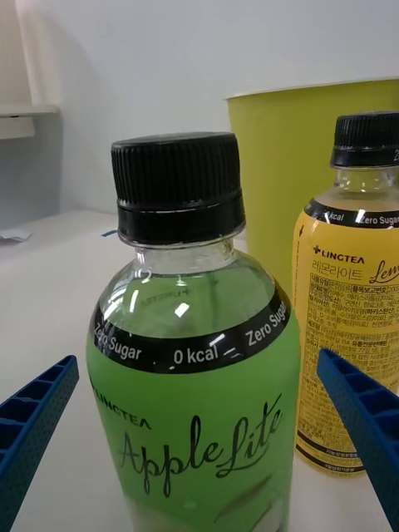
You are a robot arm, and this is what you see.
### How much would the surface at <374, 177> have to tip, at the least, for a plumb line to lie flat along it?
roughly 9°

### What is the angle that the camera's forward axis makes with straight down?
roughly 65°

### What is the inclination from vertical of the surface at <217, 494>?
roughly 1°

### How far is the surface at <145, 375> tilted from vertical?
roughly 31°

